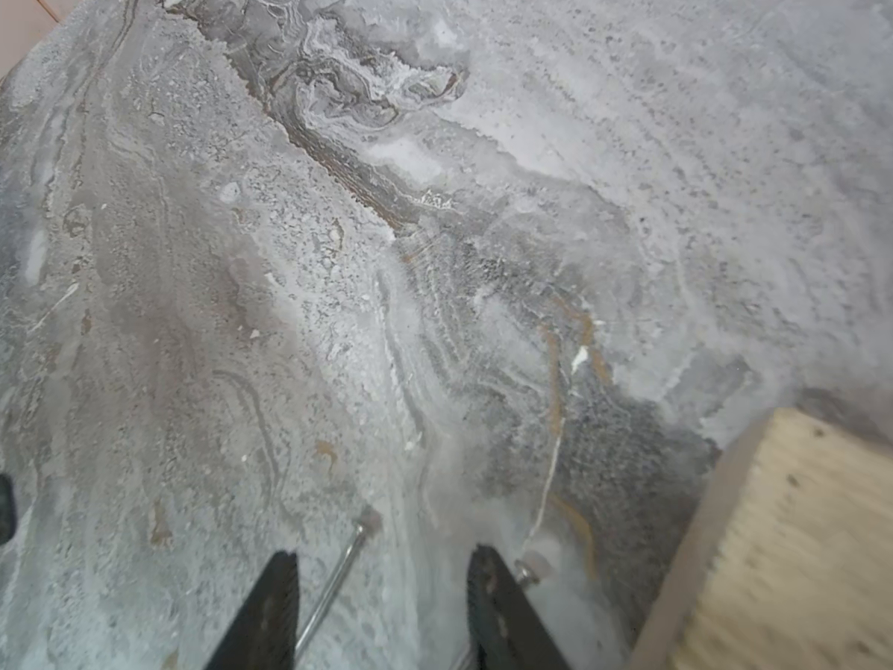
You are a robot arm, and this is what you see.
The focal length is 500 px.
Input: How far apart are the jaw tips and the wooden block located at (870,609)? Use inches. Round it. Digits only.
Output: 3
